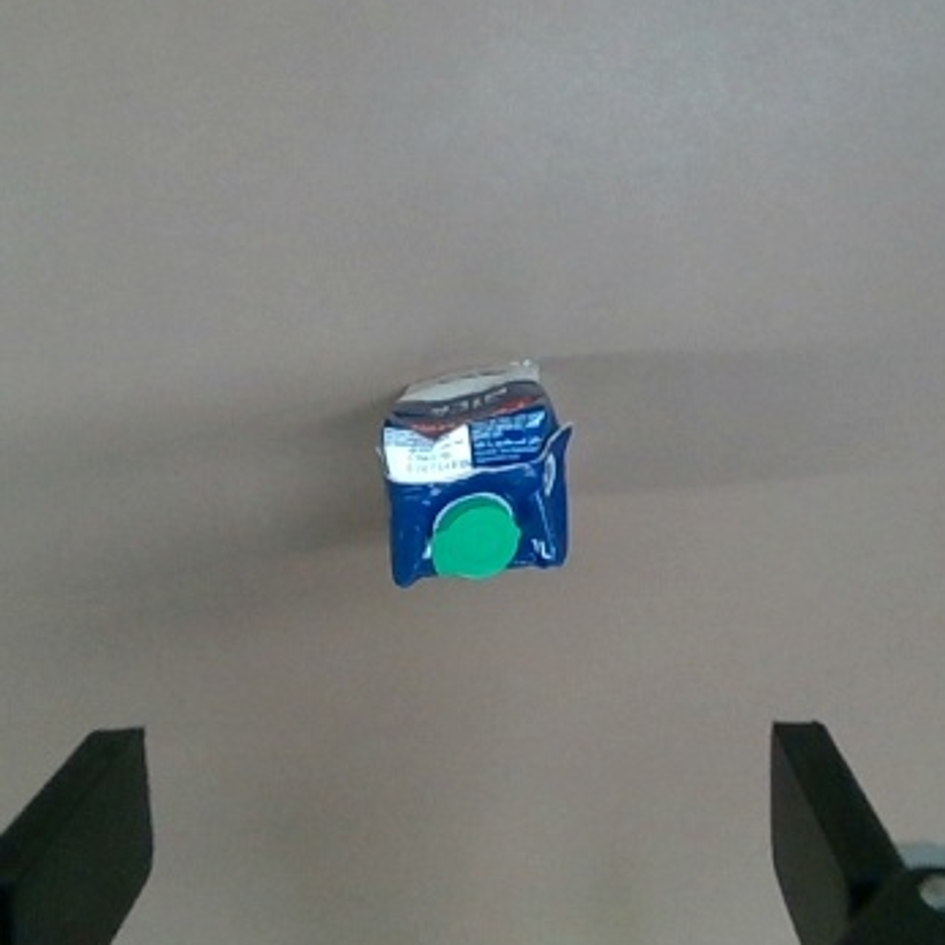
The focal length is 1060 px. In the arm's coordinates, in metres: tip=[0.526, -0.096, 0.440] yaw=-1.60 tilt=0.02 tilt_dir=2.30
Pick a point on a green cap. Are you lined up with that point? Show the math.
Green cap: at (477, 537)
Going straight down, the gripper lands at: (504, 432)
Gap right in the image ≈ -0.011 m
Gap up in the image ≈ -0.040 m
Image right, in the arm's axes = (cos(yaw), sin(yaw)) = (cos(-1.60), sin(-1.60)) = (-0.029, -1.000)
Image up, in the arm's axes = (-sin(yaw), cos(yaw)) = (1.000, -0.029)
Move = gap right × image right + gap up × image up = -0.011 × (-0.029, -1.000) + (-0.040) × (1.000, -0.029) = (-0.040, 0.012) m
New position = tip + move = (0.526, -0.096) + (-0.040, 0.012) = (0.486, -0.084) m
Distance to move = √((-0.040)² + 0.012²) = 0.042 m
Lined up (within 0.02 m)? 0.042 ≥ 0.02, so no
